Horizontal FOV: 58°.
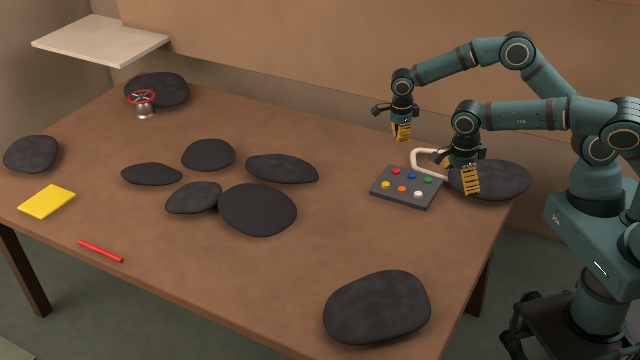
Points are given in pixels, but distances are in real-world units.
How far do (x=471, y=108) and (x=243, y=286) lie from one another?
868 mm

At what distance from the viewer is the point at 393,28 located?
2.392 metres

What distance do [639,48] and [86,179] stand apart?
205.4cm

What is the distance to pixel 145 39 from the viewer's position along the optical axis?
305.3 centimetres

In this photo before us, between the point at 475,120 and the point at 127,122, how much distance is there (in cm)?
172.6

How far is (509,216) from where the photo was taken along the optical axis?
3000mm

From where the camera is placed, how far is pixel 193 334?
2.601m

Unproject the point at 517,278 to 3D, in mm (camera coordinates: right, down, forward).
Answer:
(938, 468, 2770)

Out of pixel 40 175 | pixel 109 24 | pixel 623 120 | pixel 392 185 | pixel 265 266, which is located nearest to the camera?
pixel 623 120

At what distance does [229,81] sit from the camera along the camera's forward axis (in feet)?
11.403

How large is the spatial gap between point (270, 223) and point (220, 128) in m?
0.708

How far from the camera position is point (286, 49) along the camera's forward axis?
2734 mm

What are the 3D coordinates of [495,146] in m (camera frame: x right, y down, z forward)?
(0.846, -0.161, 2.811)

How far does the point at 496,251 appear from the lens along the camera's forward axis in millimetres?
2919

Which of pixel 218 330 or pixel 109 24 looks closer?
pixel 218 330

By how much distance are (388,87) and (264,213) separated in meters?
0.918

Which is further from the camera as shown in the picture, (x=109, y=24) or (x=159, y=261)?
(x=109, y=24)

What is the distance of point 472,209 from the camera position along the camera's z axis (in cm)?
201.3

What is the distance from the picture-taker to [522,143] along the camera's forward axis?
2730mm

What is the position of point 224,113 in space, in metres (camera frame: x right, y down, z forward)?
(-0.427, -0.298, 2.611)

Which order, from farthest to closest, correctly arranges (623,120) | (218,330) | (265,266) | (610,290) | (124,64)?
(124,64) > (218,330) > (265,266) > (610,290) > (623,120)

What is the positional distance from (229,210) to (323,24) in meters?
1.013

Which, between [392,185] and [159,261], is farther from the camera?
[392,185]
